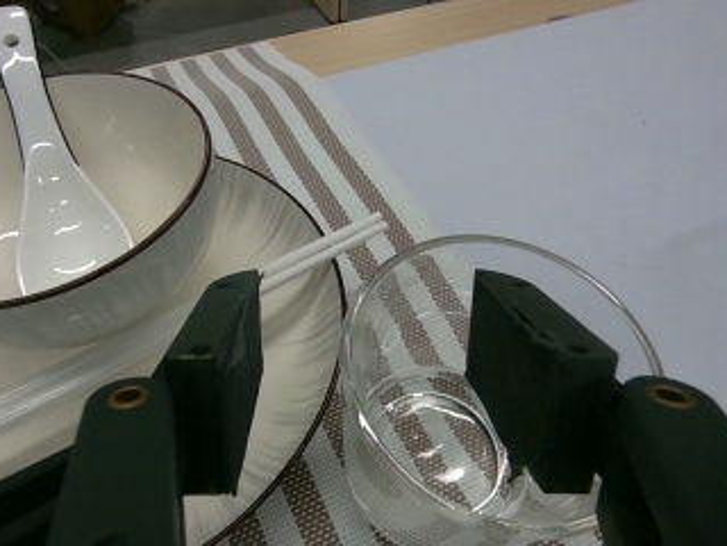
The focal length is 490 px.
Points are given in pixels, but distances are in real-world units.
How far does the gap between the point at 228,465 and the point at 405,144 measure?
24.2cm

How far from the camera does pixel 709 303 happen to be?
236mm

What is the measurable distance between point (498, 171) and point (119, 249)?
0.20 m

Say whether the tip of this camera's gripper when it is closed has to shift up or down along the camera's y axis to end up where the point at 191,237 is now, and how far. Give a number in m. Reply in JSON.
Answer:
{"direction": "up", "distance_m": 0.019}

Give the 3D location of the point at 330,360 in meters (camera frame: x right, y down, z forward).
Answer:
(-0.012, 0.030, 0.171)

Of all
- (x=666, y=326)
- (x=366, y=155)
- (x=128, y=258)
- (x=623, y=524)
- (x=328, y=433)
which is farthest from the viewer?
(x=366, y=155)

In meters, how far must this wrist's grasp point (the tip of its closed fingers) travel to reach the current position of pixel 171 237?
0.07

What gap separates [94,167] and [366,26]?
28.8 cm

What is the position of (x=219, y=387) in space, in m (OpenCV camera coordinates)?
(-0.021, 0.017, 0.070)

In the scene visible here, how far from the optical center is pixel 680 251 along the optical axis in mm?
254

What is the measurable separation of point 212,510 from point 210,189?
0.339ft

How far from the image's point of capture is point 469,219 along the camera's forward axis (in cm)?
25.7

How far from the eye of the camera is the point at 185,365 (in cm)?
6.9

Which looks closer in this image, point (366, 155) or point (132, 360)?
point (132, 360)

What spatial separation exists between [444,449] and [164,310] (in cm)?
11.4

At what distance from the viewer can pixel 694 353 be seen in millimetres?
220

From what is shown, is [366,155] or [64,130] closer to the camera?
[64,130]

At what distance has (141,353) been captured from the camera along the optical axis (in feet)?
0.53

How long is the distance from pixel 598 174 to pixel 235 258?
0.672ft

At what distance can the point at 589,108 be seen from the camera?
1.051 ft

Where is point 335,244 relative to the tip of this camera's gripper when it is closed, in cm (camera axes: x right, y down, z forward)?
(-1.2, -1.9, 8.0)

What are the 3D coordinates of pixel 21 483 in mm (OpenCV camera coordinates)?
(-43, 26, 58)

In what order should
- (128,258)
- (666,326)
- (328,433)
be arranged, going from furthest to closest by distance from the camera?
(666,326) → (328,433) → (128,258)

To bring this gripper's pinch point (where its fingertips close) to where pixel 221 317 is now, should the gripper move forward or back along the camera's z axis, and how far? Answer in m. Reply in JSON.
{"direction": "back", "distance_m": 0.033}

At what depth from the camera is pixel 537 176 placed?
27.9 centimetres

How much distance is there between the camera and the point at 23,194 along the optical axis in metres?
0.18

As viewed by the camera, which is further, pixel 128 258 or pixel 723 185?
pixel 723 185
